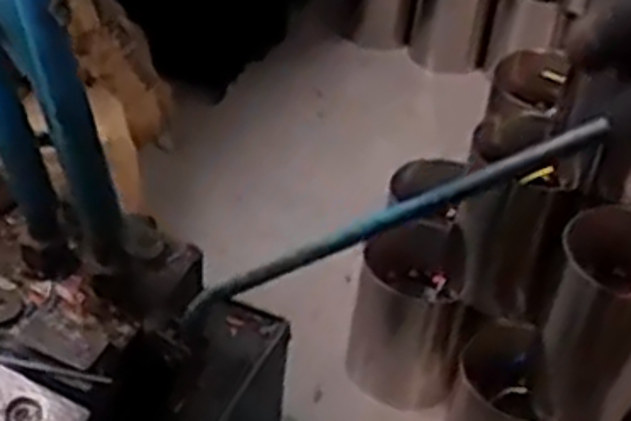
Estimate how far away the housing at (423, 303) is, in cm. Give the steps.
Endpoints: (416, 220), (416, 410)
True size: about 20.8 cm
Apparent size = 410 - 220 = 190 px
Focal length: about 1070 px
Distance from the camera = focal length * true size / apparent size = 1070 * 20.8 / 190 = 117.1 cm
